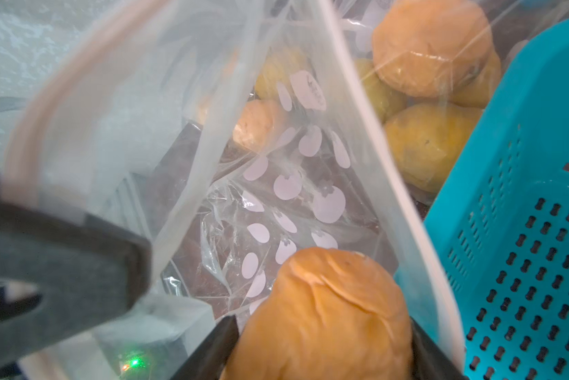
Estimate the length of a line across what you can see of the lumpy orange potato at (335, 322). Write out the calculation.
Real span: about 5.4 cm
Opposite edges: (247, 322), (410, 322)
Span in the image = 410 - 247 = 163 px
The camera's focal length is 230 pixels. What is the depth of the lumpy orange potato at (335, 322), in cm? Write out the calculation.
Distance from the camera = focal length * real span / span in the image = 230 * 5.4 / 163 = 7.6 cm
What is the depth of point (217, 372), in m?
0.077
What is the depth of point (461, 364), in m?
0.119
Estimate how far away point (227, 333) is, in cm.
8.3
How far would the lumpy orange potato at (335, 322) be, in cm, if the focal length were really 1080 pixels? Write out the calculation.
Distance from the camera = focal length * real span / span in the image = 1080 * 5.4 / 163 = 35.8 cm
